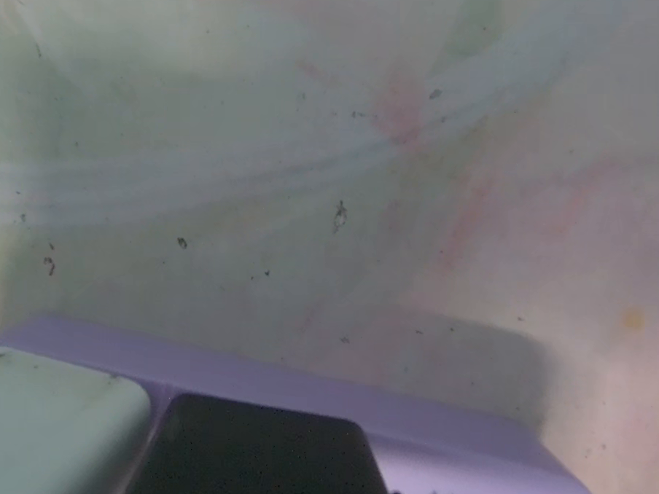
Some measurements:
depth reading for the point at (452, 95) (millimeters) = 145
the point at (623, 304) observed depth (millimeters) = 152
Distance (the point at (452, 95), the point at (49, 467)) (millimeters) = 129
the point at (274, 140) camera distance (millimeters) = 141
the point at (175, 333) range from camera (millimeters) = 143
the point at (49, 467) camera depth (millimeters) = 76
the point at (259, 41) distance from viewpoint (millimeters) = 139
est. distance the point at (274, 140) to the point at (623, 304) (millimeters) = 105
